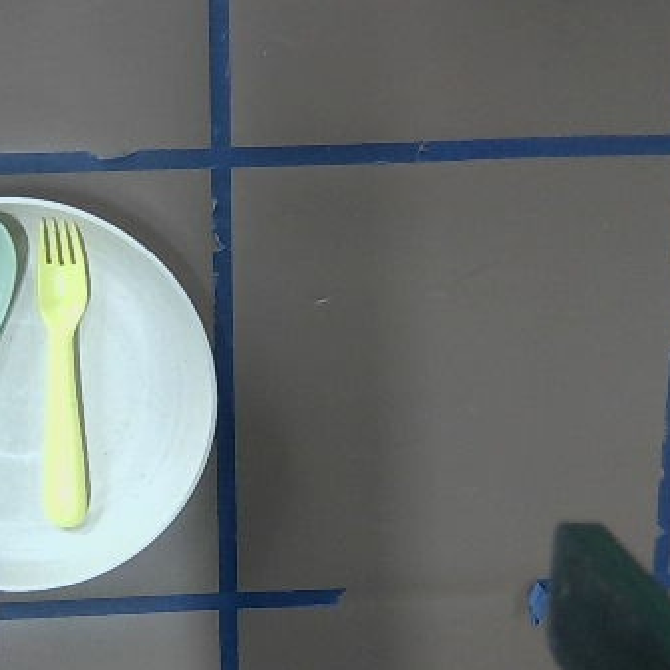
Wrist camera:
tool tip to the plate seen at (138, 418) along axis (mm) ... 311
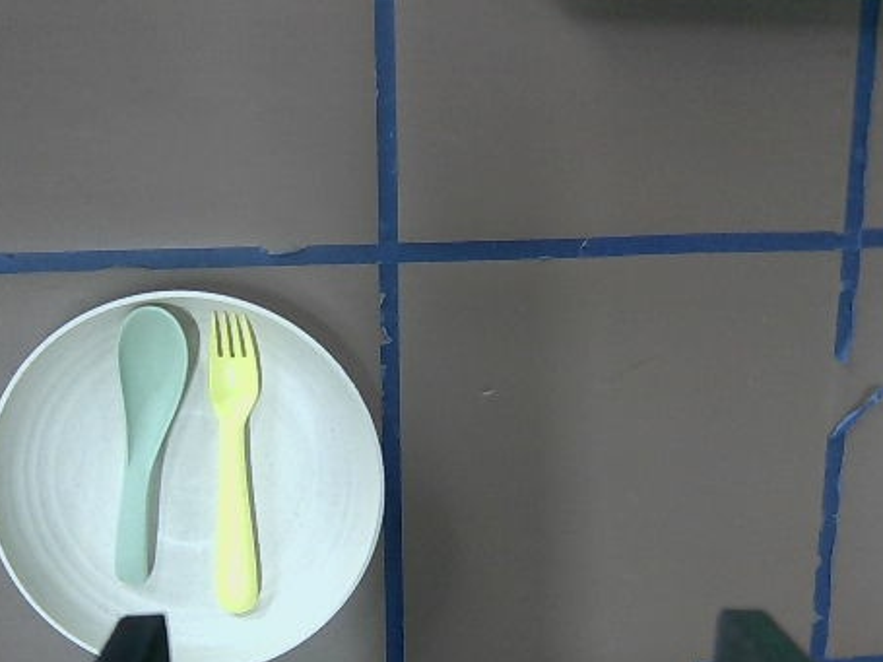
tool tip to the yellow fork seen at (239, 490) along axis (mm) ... 301
